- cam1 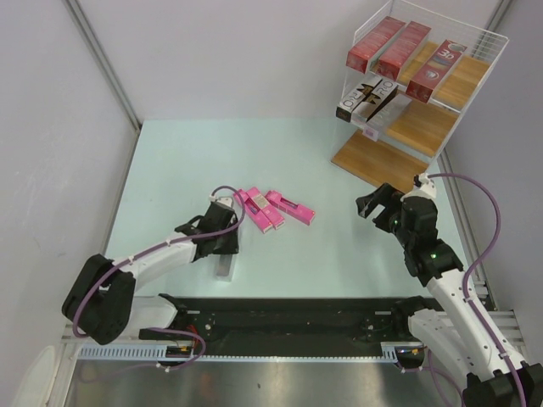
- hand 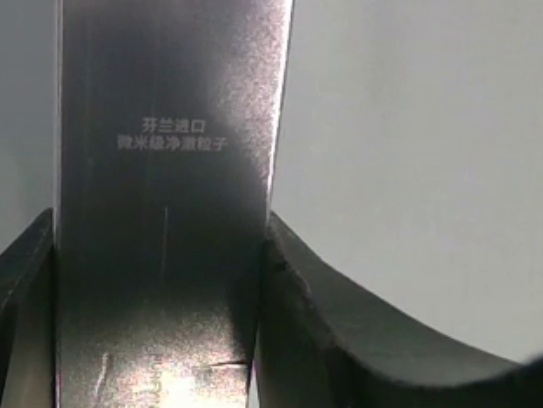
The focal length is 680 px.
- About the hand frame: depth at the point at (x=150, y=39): 10.3cm
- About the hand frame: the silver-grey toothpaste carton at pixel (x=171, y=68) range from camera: 10.6cm
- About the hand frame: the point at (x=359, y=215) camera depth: 17.9cm
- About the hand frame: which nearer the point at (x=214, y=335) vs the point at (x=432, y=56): The point at (x=214, y=335)
